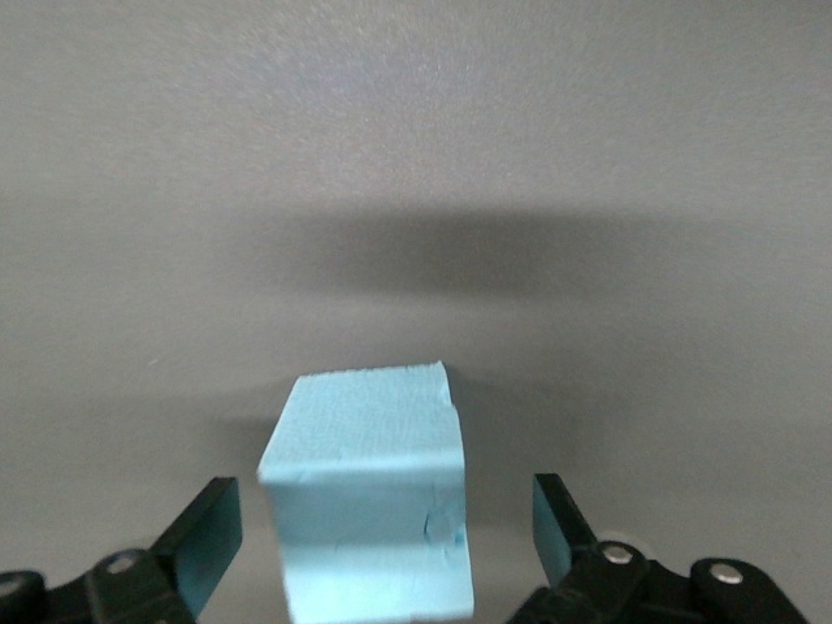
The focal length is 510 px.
**Question:** The block: offset from the fingertips, in the hand frame in inches? Just the number. Use signs: + is left and up and forward.
**Answer:** (0.2, 1.0, -1.2)

